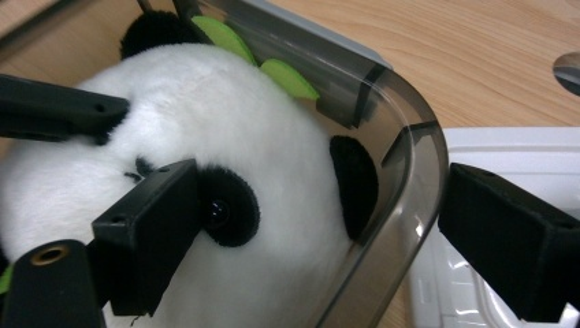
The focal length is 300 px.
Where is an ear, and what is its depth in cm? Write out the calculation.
Pixel: (354, 171)
Edges: (340, 188), (376, 181)
Apparent size = √((376 - 340)² + (188 - 181)²) = 37 px
Actual size ≈ 1.3 cm
Distance from the camera = focal length · actual size / apparent size = 300 · 1.3 / 37 = 10.5 cm
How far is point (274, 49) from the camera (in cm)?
10.8
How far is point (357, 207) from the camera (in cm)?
10.3
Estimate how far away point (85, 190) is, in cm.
7.3
